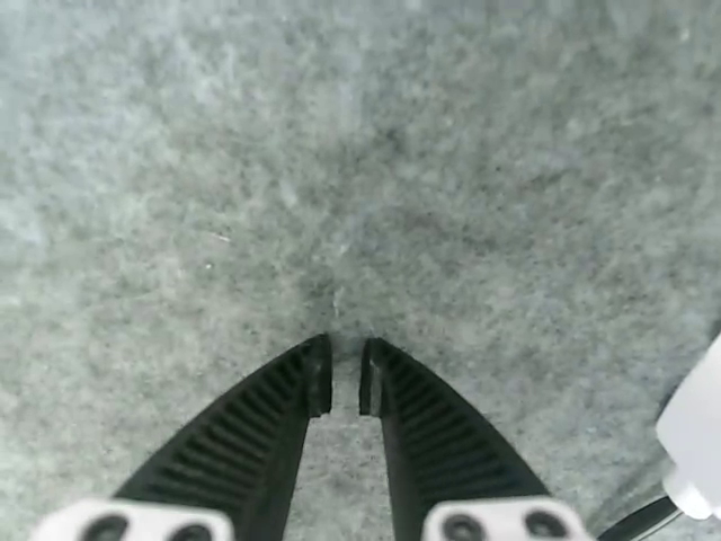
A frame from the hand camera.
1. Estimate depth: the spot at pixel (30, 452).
~5 inches
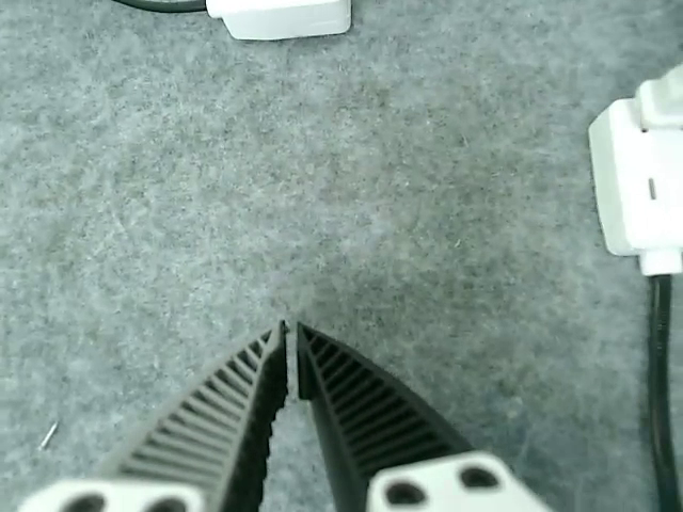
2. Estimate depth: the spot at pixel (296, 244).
~7 inches
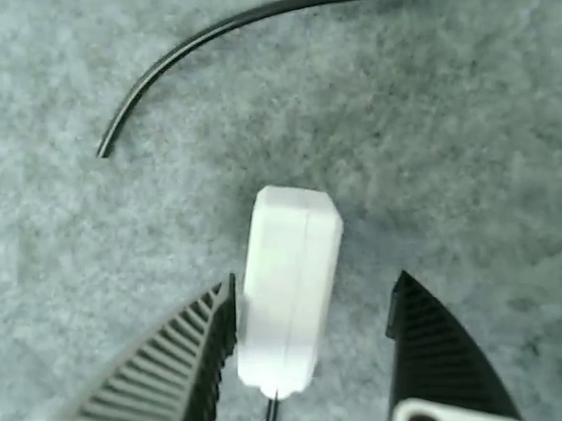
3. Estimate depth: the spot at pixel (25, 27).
~5 inches
